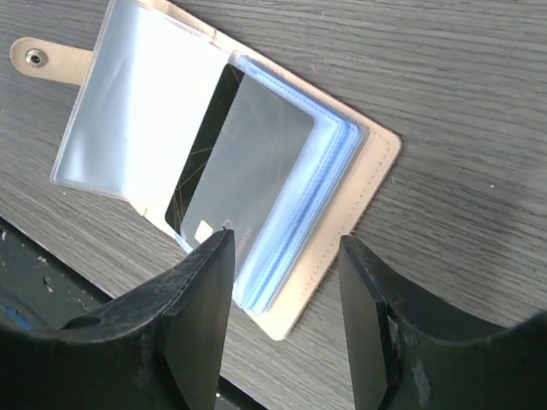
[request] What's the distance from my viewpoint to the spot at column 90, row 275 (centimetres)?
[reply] 28.5
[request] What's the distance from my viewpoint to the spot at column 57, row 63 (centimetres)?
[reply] 23.7
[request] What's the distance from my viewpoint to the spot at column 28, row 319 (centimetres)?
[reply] 33.4
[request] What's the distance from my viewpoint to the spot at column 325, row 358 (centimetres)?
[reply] 18.9
